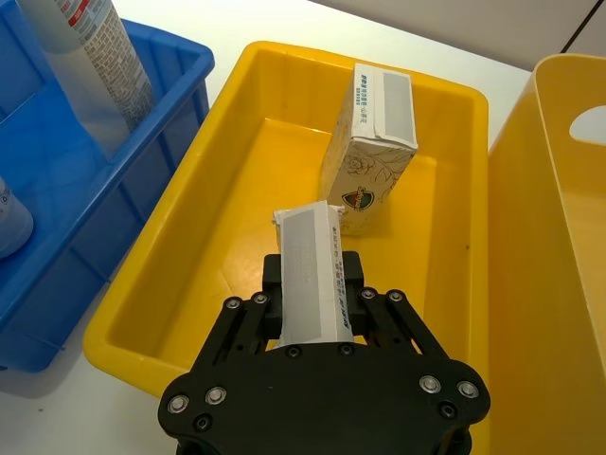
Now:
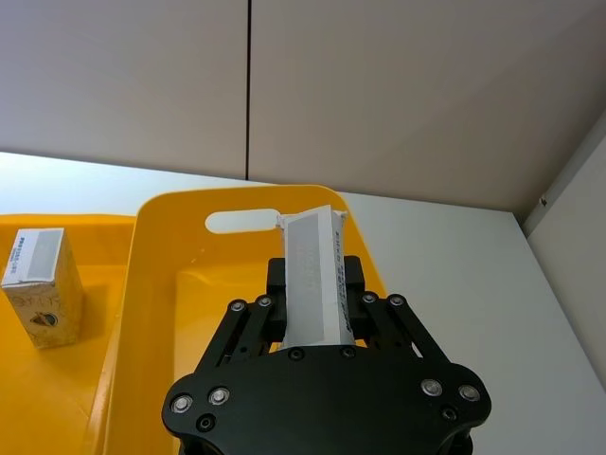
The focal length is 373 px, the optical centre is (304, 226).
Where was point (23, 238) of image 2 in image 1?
[364, 76]
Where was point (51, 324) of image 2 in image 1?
[360, 207]
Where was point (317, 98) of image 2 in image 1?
out of view
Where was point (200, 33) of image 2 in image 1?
out of view
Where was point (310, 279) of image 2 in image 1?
moved
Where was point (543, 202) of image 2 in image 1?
out of view
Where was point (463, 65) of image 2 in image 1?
out of view
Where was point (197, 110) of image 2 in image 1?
out of view
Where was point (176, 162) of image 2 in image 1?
[461, 31]
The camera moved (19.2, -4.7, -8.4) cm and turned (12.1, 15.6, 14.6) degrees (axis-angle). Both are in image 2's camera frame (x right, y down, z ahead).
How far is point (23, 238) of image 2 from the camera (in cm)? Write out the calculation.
In image 1: (364, 76)
Lens distortion: small
Without the rotation = (364, 76) rotated by (-12.1, -15.6, -14.6) degrees = (234, 164)
Disparity in x = 234 - 23 = 211 px
Pixels from centre = 234 - 304 = -70 px
Depth = (focal length · move right - pixels from centre · move ahead) / disparity = (373 · 19.2 - (-70) · (-8.4)) / 211 = (7161.6 - 588) / 211 = 6573.6 / 211 = 31.2 cm
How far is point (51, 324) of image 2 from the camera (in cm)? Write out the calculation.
In image 1: (360, 207)
Lens distortion: small
Without the rotation = (360, 207) rotated by (-12.1, -15.6, -14.6) degrees = (262, 285)
Disparity in x = 262 - 51 = 211 px
Pixels from centre = 262 - 304 = -42 px
Depth = (focal length · move right - pixels from centre · move ahead) / disparity = (373 · 19.2 - (-42) · (-8.4)) / 211 = (7161.6 - 352.8) / 211 = 6808.8 / 211 = 32.3 cm
